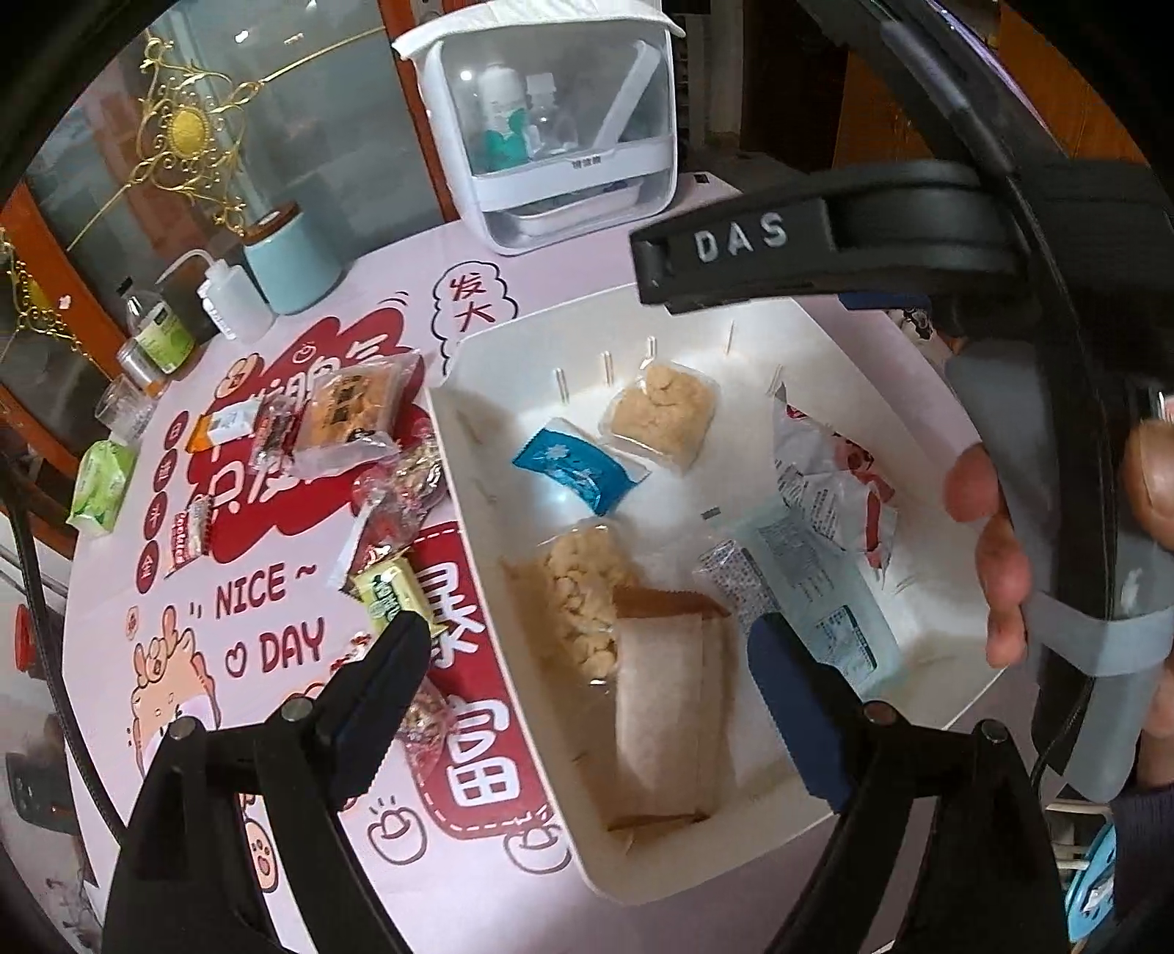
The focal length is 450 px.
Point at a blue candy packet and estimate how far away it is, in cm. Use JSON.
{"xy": [560, 452], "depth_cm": 29.5}
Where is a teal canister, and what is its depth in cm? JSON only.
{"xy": [295, 266], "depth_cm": 42.6}
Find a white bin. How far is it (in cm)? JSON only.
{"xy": [552, 114], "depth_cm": 33.4}
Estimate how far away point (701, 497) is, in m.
0.29
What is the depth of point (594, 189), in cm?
40.9
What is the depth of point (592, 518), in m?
0.29
